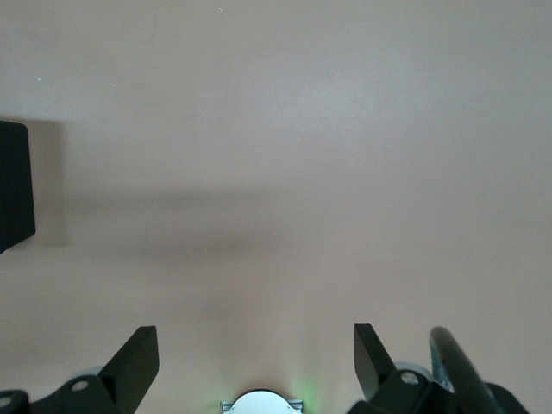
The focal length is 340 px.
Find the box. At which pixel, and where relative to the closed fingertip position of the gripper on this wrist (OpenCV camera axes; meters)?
[13, 185], offset (-0.464, -0.102, 0.428)

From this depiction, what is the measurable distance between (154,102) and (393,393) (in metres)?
0.644

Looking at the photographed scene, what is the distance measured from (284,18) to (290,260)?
455mm

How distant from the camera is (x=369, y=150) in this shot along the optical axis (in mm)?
639

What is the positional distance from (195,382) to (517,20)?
37.94 inches

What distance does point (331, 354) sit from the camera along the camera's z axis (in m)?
0.729

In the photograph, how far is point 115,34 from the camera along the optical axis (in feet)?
1.975

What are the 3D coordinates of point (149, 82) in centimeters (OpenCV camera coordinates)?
(-24.0, -23.5, 61.8)

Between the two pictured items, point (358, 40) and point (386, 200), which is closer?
point (358, 40)

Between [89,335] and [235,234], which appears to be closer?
[235,234]

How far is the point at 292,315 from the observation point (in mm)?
710

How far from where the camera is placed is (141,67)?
2.012 ft

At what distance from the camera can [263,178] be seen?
2.138ft

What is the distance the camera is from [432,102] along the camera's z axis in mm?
619

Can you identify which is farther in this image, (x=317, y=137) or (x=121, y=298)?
(x=121, y=298)

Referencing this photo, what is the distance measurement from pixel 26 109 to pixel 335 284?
695mm

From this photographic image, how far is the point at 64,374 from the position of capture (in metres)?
0.747

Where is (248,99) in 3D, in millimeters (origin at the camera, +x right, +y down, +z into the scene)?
(-55, -203, 623)
